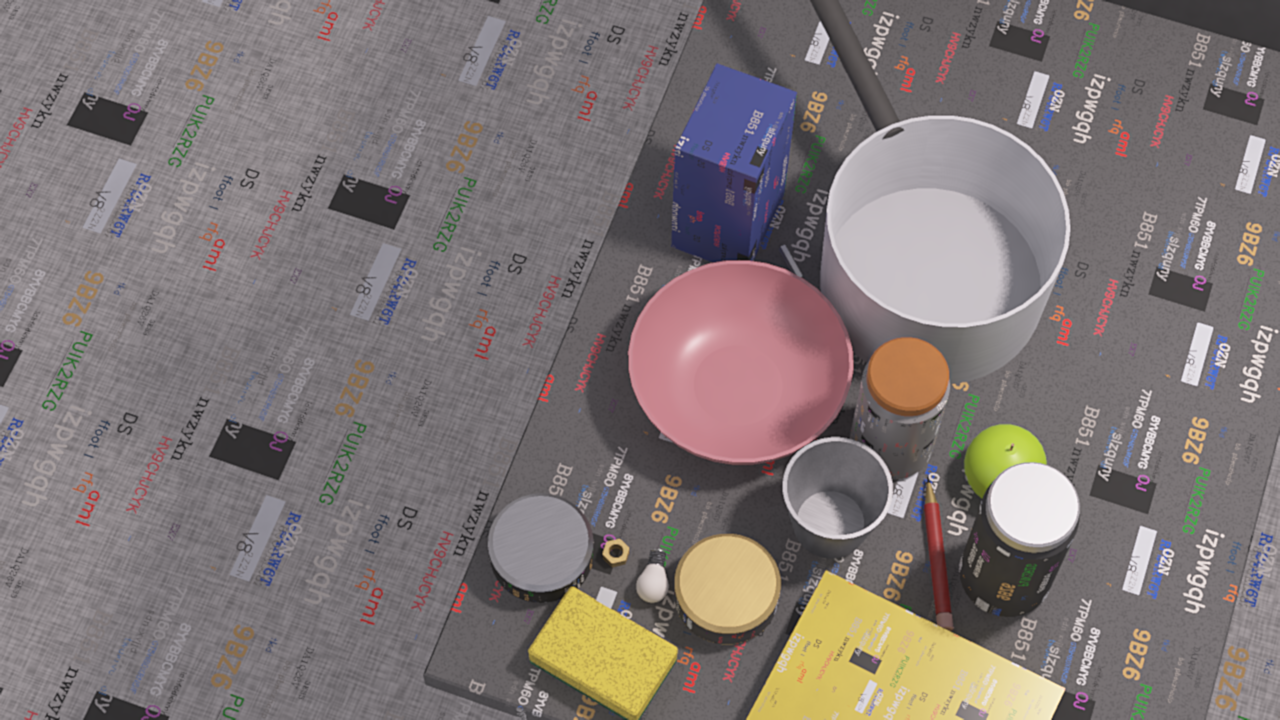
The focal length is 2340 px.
Q1. what is distance of the cup at pixel <836, 495> to the camera
A1. 6.3ft

Q2. I'm trying to tell which is farther from the camera, the spot at pixel <170, 652> or the box at pixel <731, 166>.
A2. the spot at pixel <170, 652>

Q3. Say the depth of the sponge at pixel <603, 655>.
A3. 6.1ft

